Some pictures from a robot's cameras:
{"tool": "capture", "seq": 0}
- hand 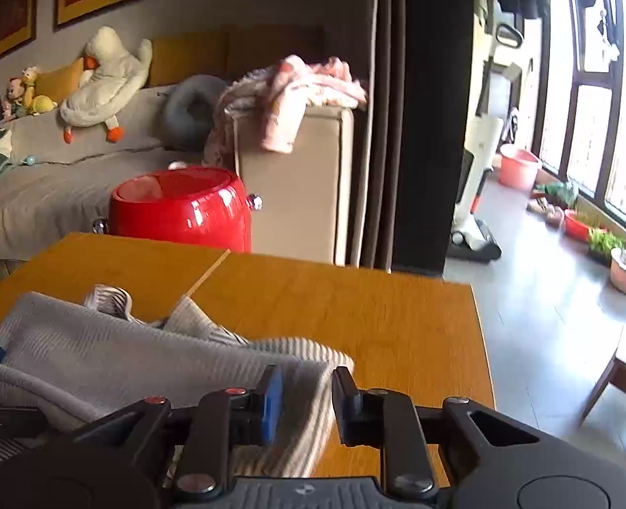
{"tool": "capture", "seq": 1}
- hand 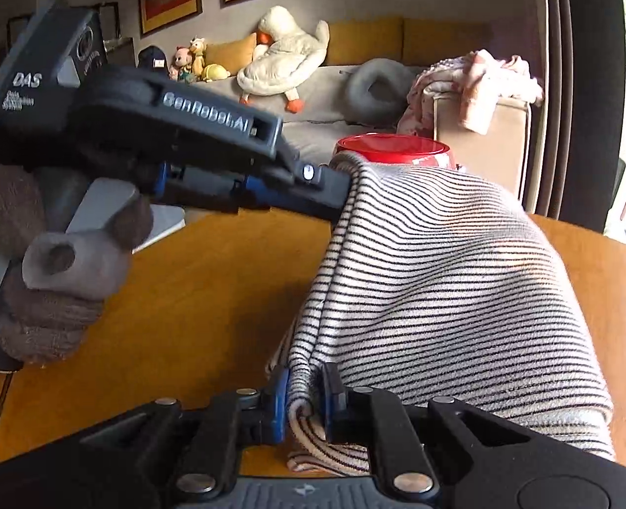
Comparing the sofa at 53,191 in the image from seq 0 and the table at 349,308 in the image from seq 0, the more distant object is the sofa.
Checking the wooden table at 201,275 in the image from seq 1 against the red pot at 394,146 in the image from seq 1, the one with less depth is the wooden table.
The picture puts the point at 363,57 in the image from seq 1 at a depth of 1527 mm.
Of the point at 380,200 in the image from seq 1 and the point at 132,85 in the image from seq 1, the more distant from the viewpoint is the point at 380,200 in the image from seq 1.
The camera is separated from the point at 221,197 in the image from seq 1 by 205 mm.
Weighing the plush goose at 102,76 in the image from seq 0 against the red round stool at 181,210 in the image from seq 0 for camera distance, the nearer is the red round stool.
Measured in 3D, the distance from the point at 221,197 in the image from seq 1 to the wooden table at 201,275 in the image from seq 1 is 144 mm.
